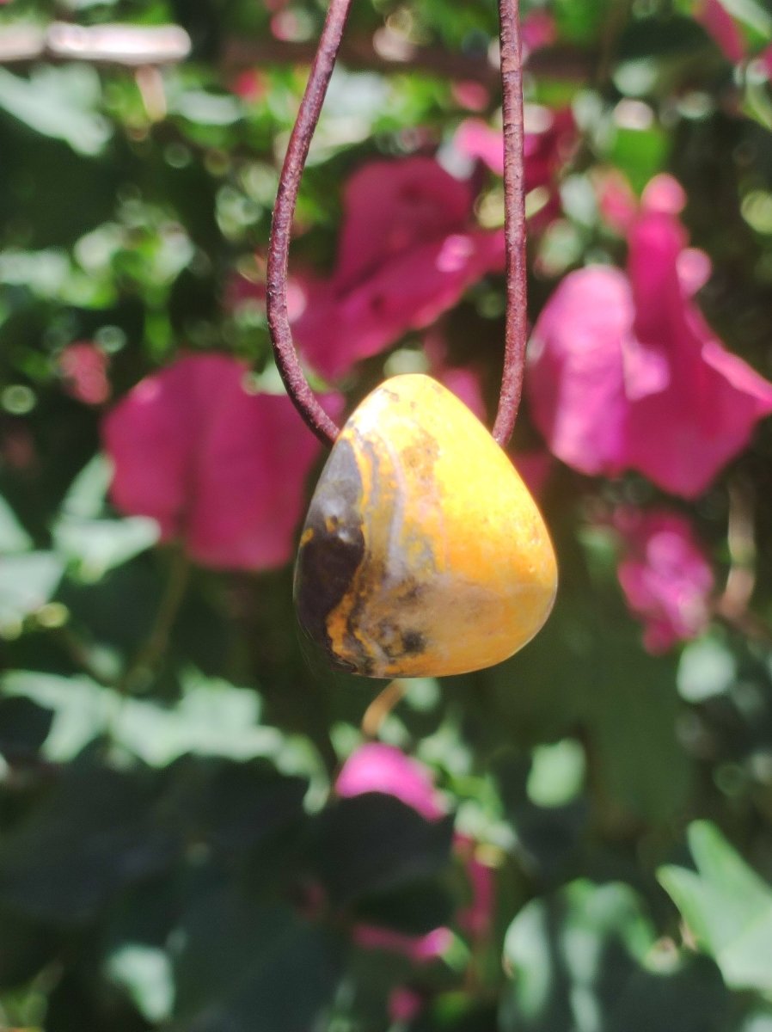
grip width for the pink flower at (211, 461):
3.6cm.
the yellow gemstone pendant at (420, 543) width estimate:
2.5cm.
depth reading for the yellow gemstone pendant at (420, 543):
15.1cm.
